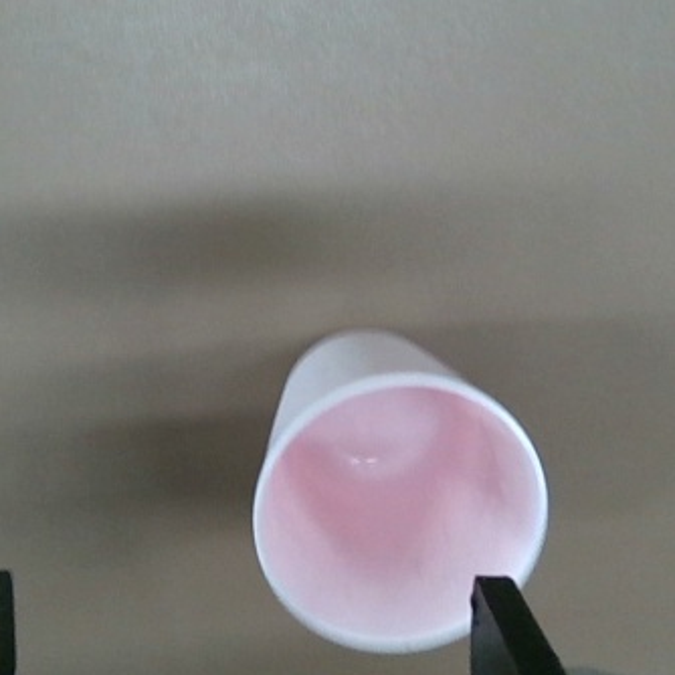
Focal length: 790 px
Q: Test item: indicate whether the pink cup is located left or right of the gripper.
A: right
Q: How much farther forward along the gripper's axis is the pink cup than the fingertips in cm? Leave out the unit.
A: 9.9
